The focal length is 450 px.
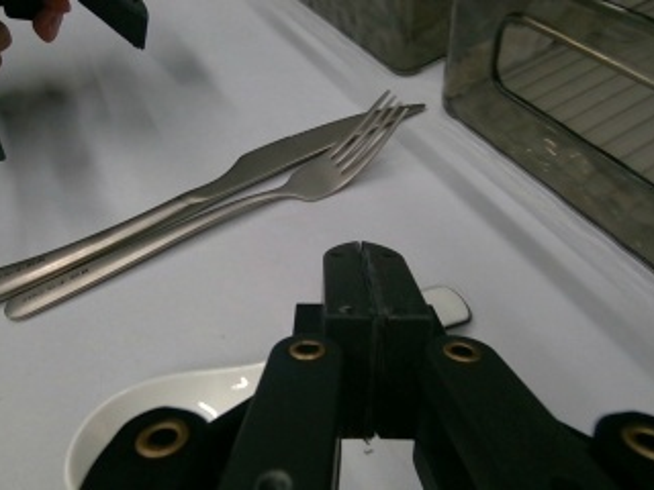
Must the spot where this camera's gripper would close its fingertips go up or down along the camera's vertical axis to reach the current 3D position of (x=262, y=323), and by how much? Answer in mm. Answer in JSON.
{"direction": "down", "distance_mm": 24}

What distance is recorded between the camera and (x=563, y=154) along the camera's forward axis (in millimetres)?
171

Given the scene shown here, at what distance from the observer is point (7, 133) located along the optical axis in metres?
0.266

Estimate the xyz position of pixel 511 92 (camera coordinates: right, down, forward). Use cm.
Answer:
(7.4, -6.1, 18.0)

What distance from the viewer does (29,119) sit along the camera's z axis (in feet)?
0.893

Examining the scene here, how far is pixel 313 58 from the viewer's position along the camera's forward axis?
0.271 metres

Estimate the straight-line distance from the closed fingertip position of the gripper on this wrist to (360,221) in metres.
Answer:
0.082

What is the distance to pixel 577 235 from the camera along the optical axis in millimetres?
174

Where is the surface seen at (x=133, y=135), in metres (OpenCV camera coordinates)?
(-0.110, -0.062, 0.249)

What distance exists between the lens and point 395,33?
23.1 cm

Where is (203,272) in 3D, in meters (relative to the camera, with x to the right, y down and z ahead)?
(-0.052, 0.012, 0.187)

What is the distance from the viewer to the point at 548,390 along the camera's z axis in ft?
0.468

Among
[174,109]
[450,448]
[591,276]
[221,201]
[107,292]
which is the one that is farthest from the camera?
[174,109]

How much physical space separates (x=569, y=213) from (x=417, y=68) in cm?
11.7

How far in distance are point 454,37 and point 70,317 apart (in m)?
0.203

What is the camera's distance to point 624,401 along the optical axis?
13.8 centimetres

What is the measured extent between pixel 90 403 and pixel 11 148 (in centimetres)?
18.2

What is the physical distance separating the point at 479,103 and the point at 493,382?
0.167 metres

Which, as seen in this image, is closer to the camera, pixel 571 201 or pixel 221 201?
pixel 571 201

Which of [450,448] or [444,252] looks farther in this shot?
[444,252]

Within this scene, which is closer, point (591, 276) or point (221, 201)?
point (591, 276)

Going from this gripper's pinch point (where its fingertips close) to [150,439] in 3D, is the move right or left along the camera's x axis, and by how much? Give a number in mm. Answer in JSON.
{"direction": "left", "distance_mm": 27}

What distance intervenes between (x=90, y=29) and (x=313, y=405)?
14.90 inches

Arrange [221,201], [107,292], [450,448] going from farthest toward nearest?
[221,201] > [107,292] > [450,448]

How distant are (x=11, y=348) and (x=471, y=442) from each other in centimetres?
19.2

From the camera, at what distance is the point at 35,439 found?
15.3 centimetres

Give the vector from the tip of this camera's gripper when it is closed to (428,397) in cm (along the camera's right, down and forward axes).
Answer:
(0.9, 1.6, -4.7)
